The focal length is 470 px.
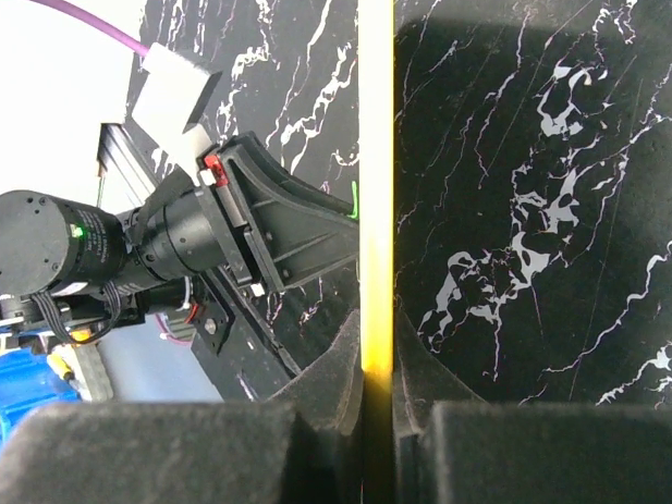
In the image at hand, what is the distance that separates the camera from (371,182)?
89mm

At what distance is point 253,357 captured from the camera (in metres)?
0.540

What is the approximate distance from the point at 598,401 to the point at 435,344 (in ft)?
0.391

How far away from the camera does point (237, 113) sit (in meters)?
0.506

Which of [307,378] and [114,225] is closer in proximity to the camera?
[307,378]

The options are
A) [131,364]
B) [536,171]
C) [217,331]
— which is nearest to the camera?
[536,171]

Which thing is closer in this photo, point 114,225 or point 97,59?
point 114,225

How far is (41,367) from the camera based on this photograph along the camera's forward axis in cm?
93.6

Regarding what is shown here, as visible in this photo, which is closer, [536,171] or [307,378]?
[307,378]

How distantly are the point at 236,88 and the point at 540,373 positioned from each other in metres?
0.401

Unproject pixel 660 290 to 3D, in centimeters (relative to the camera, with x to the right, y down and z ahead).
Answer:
(17.2, 2.0, 23.3)

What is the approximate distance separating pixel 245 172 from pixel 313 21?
0.620 feet

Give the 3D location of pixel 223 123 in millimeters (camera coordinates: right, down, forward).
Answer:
(-120, -139, 529)

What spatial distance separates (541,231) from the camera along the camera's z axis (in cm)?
27.9

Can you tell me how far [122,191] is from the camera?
0.763m

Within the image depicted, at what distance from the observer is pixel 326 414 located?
7.2 cm

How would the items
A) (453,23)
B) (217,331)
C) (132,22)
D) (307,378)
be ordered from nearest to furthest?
(307,378)
(453,23)
(217,331)
(132,22)

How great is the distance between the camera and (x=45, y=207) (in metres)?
0.267

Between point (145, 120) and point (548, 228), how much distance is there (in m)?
0.250

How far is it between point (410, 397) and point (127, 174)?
75.0 cm

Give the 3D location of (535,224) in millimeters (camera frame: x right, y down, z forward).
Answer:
(123, -17, 281)

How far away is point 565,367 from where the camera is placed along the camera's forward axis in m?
0.275
